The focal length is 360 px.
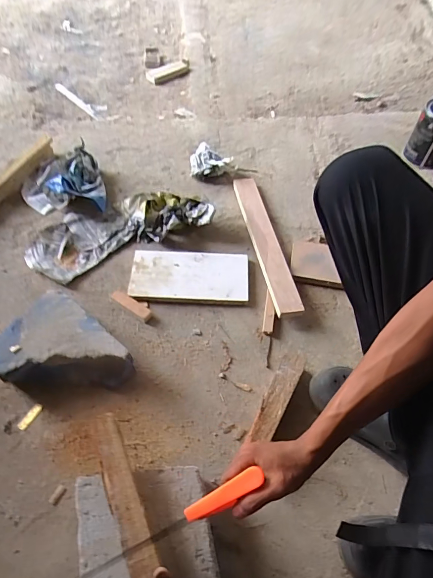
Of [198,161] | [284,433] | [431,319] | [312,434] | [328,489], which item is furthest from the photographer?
[198,161]

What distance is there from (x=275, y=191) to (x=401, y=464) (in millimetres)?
772

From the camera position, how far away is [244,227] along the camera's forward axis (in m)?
1.00

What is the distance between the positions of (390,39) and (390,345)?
6.303 ft

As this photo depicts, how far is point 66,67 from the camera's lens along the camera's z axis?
4.944ft

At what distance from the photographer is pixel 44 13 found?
1.77m

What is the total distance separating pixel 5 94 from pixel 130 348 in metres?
1.10

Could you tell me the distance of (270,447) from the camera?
0.39m

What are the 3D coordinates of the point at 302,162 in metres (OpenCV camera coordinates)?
(0.249, -0.327, 1.181)

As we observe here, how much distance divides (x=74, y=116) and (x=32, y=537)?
4.005ft

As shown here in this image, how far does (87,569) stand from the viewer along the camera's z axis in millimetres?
426

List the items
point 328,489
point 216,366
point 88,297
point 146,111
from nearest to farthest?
point 328,489, point 216,366, point 88,297, point 146,111

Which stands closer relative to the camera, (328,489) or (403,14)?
(328,489)

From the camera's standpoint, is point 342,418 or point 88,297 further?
point 88,297

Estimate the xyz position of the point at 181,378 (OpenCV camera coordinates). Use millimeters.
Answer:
(-73, 199, 713)

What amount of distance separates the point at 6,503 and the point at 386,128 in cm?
146.0

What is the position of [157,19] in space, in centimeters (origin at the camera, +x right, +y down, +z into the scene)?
(-25.4, -106.6, 189.0)

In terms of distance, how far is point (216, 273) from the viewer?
0.87 m

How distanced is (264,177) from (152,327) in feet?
1.90

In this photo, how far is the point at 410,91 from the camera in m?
1.57

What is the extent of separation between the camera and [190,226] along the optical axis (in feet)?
3.17

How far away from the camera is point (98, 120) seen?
51.63 inches

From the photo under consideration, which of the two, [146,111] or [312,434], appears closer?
[312,434]
